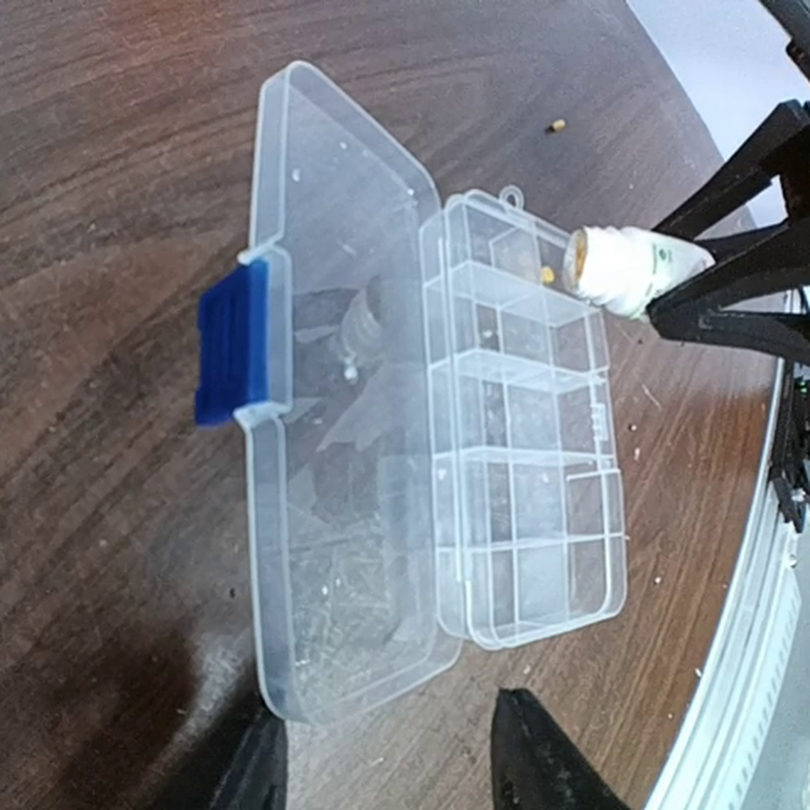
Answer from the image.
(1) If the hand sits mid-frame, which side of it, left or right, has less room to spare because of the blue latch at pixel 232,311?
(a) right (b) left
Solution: b
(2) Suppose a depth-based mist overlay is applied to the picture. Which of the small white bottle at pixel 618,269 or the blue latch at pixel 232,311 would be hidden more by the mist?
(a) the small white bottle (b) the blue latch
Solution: a
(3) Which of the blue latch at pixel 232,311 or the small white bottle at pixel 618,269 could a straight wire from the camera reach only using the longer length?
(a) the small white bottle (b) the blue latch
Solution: a
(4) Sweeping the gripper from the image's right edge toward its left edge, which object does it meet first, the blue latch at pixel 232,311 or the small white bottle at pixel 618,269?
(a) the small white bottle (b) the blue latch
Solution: a
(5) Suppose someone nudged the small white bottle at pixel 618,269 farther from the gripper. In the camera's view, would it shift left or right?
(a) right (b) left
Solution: a
